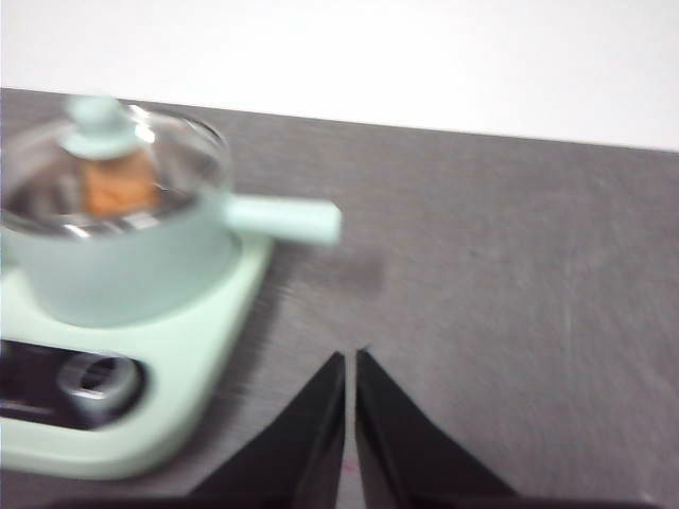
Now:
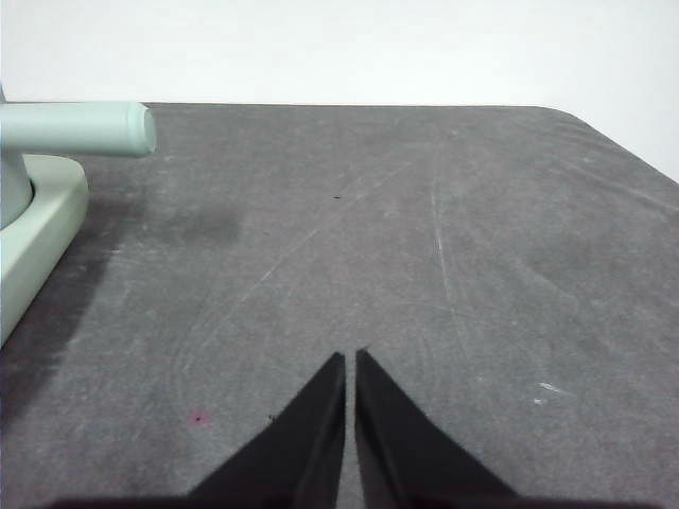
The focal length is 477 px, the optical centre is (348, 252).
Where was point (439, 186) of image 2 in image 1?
[576, 252]
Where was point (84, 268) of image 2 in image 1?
[264, 304]
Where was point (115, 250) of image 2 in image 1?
[287, 289]
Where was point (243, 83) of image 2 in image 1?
[396, 107]
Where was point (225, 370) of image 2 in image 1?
hidden
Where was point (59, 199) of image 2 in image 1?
[257, 256]
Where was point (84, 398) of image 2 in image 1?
hidden
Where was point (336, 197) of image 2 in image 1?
[473, 254]
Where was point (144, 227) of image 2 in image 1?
[309, 267]
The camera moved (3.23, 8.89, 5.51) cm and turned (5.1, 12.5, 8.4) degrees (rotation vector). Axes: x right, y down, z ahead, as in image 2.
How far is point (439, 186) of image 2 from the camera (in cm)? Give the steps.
Match in image 1: (576, 252)
Lens distortion: small
Without the rotation = (576, 252) rotated by (-5.1, -12.5, -8.4) degrees = (460, 269)
Disparity in y = 269 - 186 = 83 px
Pixels from centre = 269 - 252 = 17 px
Depth = (focal length · move down - pixels from centre · move ahead) / disparity = (477 · 8.89 - 17 · 5.51) / 83 = (4240.53 - 93.67) / 83 = 4146.86 / 83 = 50.0 cm
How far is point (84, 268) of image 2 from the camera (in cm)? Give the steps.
Match in image 1: (264, 304)
Lens distortion: small
Without the rotation = (264, 304) rotated by (-5.1, -12.5, -8.4) degrees = (161, 373)
Disparity in y = 373 - 268 = 105 px
Pixels from centre = 373 - 252 = 121 px
Depth = (focal length · move down - pixels from centre · move ahead) / disparity = (477 · 8.89 - 121 · 5.51) / 105 = (4240.53 - 666.71) / 105 = 3573.82 / 105 = 34.0 cm
